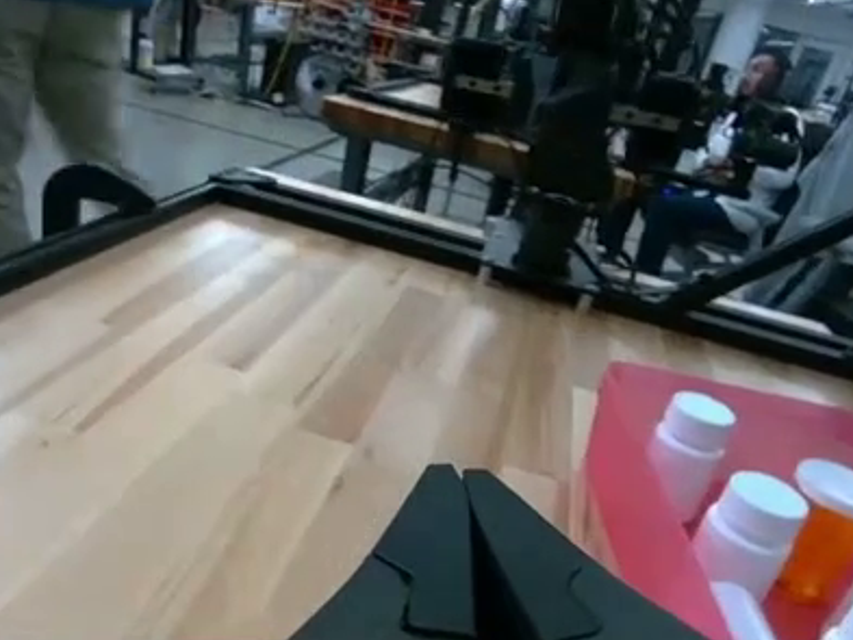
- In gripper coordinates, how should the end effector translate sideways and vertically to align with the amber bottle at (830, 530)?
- Move the gripper 8.1 inches right and 5.3 inches down.
